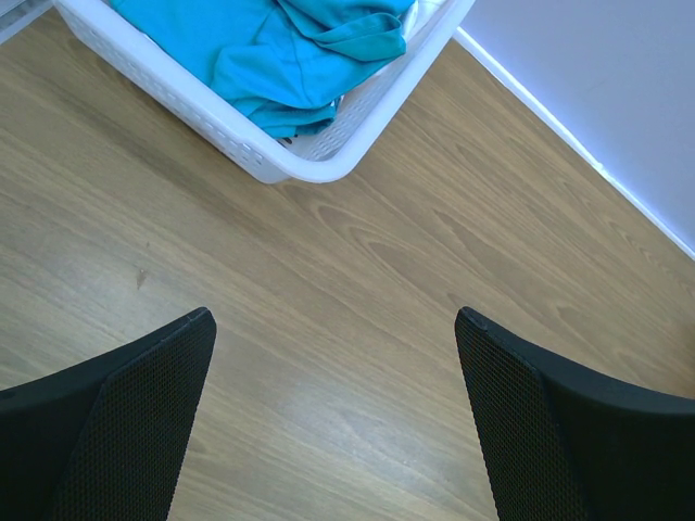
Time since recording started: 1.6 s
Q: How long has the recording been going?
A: 1.6 seconds
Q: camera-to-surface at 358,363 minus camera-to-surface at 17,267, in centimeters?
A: 8.7cm
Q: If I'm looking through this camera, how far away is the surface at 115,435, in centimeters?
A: 8.9cm
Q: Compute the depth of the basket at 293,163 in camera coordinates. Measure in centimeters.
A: 25.7cm
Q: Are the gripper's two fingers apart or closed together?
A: Apart, with the gripper open
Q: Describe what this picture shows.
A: Two dark gripper fingers point over a wood-look floor towards a white plastic basket holding teal fabric, with a pale wall at the upper right.
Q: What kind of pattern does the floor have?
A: The floor has a brown wood-grain pattern.
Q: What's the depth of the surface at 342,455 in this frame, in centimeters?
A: 33.2cm
